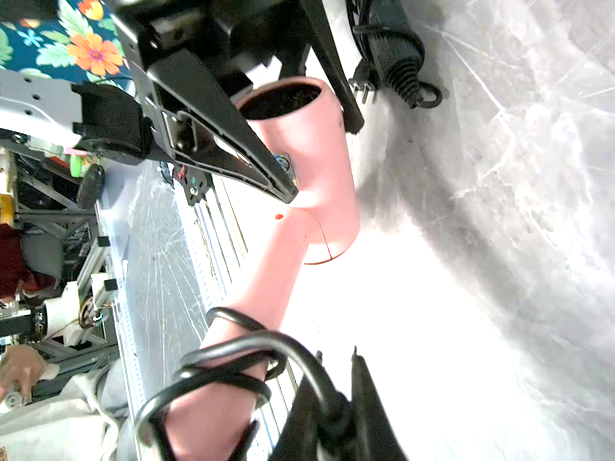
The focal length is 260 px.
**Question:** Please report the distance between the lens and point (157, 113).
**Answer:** Point (157, 113) sits 14.7 centimetres from the camera.

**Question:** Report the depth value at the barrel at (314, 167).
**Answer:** The depth at the barrel at (314, 167) is 16.4 centimetres.

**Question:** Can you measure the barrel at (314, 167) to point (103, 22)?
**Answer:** The real-world distance between the barrel at (314, 167) and point (103, 22) is approximately 69.1 centimetres.

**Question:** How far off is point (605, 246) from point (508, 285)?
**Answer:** A string stretched from point (508, 285) to point (605, 246) would measure 5.8 centimetres.

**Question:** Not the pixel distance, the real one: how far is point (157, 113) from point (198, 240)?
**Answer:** As the crow flies, point (157, 113) to point (198, 240) is 33.4 centimetres.

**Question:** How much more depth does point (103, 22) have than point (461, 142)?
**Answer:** Relative to point (461, 142), point (103, 22) is further back by 36.8 centimetres.

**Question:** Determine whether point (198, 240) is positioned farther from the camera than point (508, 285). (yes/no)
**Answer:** yes

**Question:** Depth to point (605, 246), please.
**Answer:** Point (605, 246) is at a depth of 14.6 centimetres.

